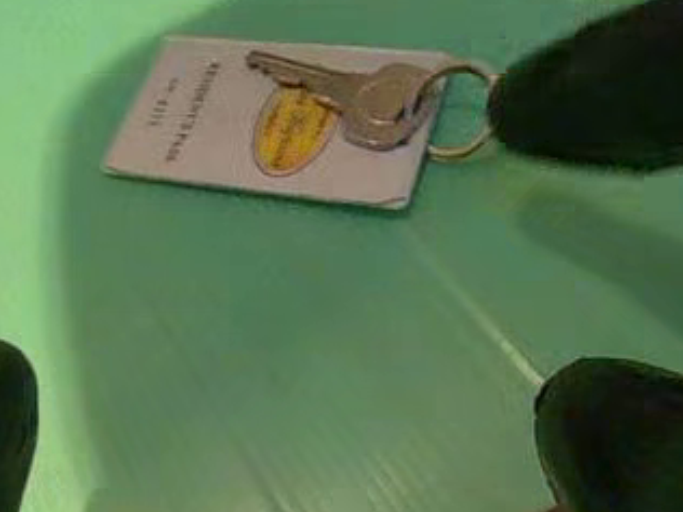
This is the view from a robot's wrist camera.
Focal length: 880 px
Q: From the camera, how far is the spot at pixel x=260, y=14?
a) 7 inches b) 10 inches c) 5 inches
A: b)
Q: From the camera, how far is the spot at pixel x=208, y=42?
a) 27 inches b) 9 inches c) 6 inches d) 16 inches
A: b)
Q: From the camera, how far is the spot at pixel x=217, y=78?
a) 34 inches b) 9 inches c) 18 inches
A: b)
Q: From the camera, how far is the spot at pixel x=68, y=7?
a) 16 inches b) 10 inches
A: b)
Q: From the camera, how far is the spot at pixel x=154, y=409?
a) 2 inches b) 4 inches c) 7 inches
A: c)
